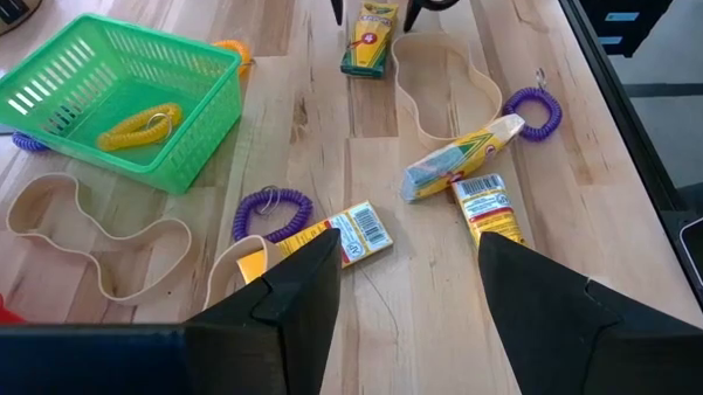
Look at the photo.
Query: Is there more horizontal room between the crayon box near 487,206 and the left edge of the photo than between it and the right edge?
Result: yes
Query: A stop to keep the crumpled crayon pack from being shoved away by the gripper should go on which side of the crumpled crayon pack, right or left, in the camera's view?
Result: right
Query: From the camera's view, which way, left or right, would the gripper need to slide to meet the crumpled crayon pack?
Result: right
